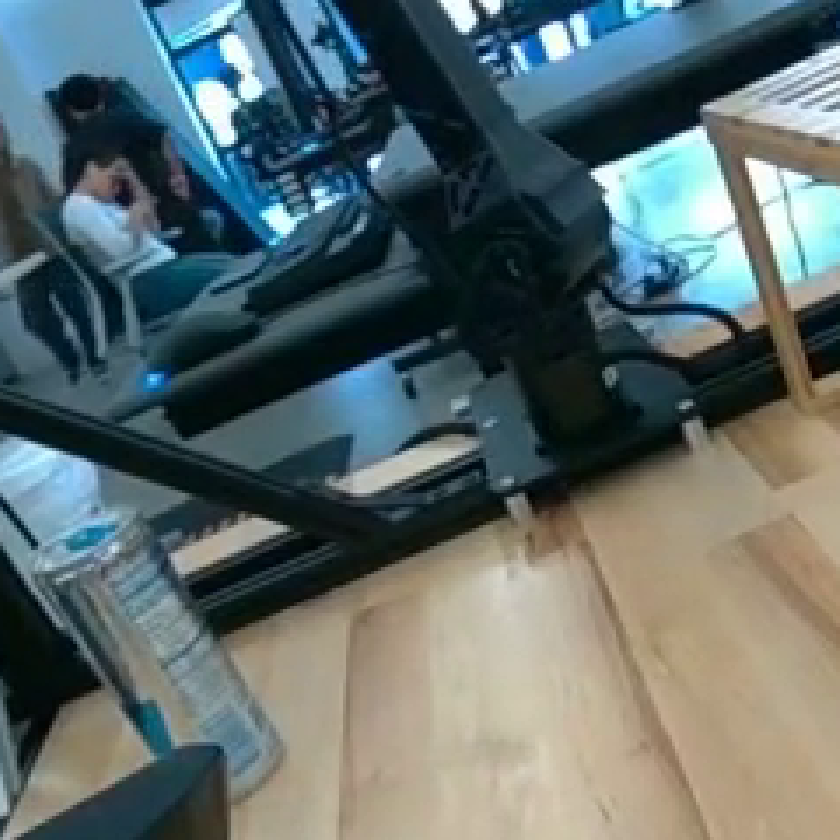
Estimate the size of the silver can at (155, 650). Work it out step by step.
True size ≈ 14.0 cm
Edge pixels: (73, 526), (250, 791)
Apparent size = √((250 − 73)² + (791 − 526)²) = 319 px
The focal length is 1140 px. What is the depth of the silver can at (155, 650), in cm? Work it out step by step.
Depth = focal length × true size / apparent size = 1140 × 14.0 / 319 = 50.0 cm
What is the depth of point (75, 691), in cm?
69.4
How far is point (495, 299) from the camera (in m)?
0.61
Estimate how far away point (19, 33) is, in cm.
451.5
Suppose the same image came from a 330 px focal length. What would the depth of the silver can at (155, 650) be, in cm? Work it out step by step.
Depth = focal length × true size / apparent size = 330 × 14.0 / 319 = 14.5 cm
